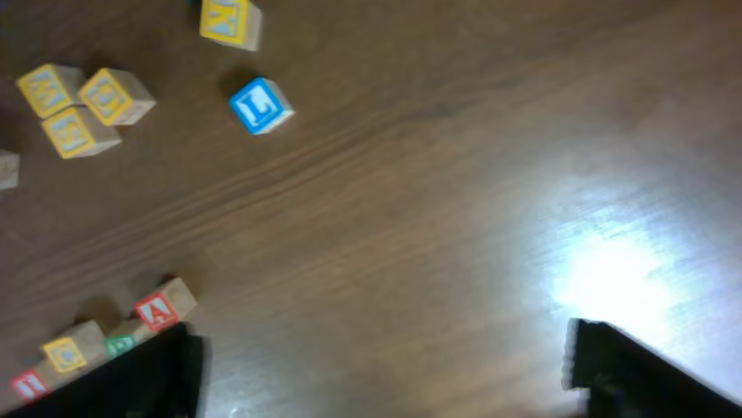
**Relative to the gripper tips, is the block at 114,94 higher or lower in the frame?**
higher

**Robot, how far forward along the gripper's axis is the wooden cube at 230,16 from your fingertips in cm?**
21.8 centimetres

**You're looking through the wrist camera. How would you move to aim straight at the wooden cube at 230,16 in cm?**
9.7 centimetres to the left, then 8.4 centimetres up

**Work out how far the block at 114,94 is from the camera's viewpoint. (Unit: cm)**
27.6 centimetres

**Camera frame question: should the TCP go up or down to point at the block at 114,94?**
up

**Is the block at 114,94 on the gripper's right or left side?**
left

